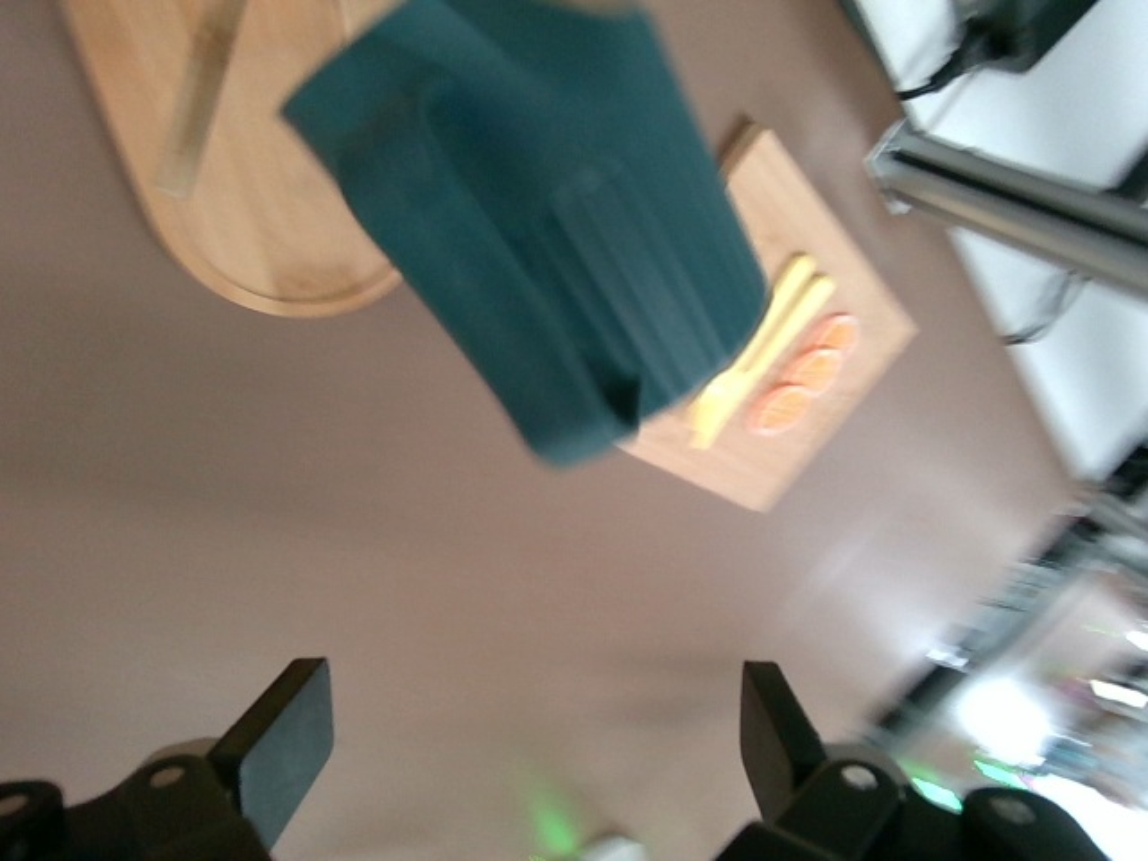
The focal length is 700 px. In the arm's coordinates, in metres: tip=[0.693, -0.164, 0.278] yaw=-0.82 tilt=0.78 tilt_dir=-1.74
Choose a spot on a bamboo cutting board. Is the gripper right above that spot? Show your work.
Bamboo cutting board: pixel (264, 232)
Going straight down, the gripper lands at: (275, 274)
Offset right in the image: about 0.001 m
Offset up in the image: about 0.023 m
Image right, in the arm's axes = (cos(yaw), sin(yaw)) = (cos(-0.82), sin(-0.82)) = (0.682, -0.731)
Image up, in the arm's axes = (-sin(yaw), cos(yaw)) = (0.731, 0.682)
Move = offset right * image right + offset up * image up = 0.001 * (0.682, -0.731) + 0.023 * (0.731, 0.682) = (0.017, 0.015) m
Target = tip + move = (0.693, -0.164) + (0.017, 0.015) = (0.710, -0.149) m
Distance to move = sqrt(0.017^2 + 0.015^2) = 0.023 m
Lined up (within 0.02 m)? 0.023 >= 0.02, so no
